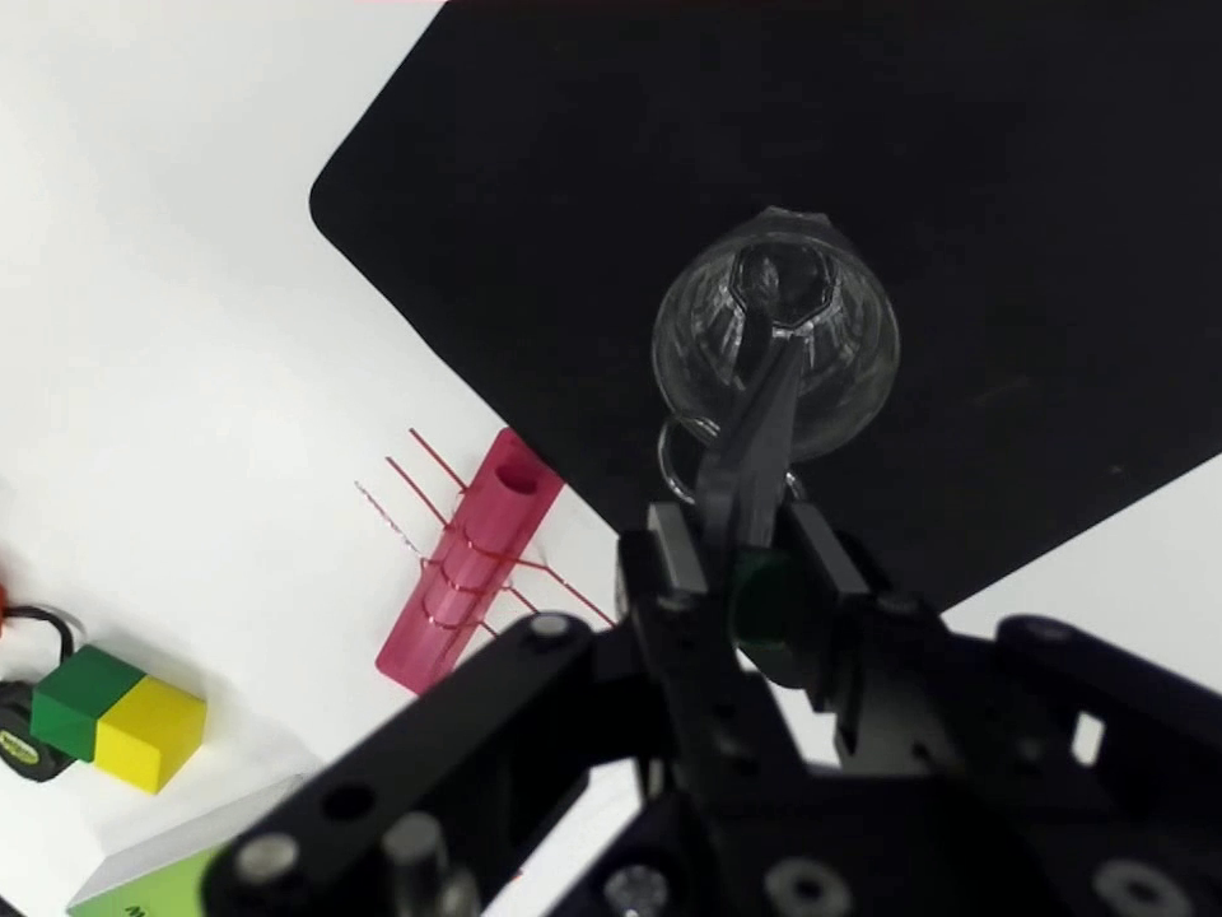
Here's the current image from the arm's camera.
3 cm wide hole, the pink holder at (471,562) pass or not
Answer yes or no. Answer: no
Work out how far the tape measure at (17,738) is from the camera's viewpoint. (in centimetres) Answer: 63.5 cm
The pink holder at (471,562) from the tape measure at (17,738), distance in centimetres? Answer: 41.2 cm
